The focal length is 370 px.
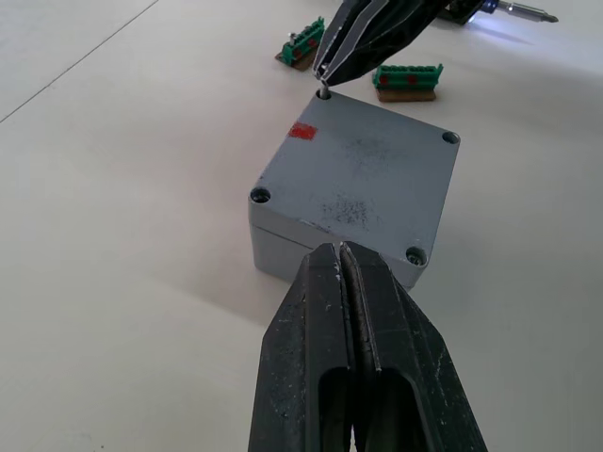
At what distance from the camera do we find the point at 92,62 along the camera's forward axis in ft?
0.774

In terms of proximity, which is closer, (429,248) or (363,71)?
(429,248)

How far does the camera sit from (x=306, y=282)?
74mm

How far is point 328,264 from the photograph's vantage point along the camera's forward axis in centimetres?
8.7

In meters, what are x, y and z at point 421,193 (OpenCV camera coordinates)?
(0.045, -0.012, 0.137)

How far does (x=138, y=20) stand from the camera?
0.265 metres

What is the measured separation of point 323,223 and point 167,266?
0.250 feet

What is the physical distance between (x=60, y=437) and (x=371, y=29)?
7.98 inches

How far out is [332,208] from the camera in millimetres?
129

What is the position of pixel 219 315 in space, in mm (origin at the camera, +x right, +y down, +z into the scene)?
(-33, 37, 151)

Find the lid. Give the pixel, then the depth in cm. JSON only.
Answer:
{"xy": [363, 180], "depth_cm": 13.8}

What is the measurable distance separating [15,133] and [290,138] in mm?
160

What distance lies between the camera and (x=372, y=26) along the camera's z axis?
170 millimetres

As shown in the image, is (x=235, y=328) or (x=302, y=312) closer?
(x=302, y=312)

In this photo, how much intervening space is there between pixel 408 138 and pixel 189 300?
11.2 cm

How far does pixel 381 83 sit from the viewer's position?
0.691 ft

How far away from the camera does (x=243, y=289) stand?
0.518 ft

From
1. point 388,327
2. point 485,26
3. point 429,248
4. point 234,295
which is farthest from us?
point 485,26
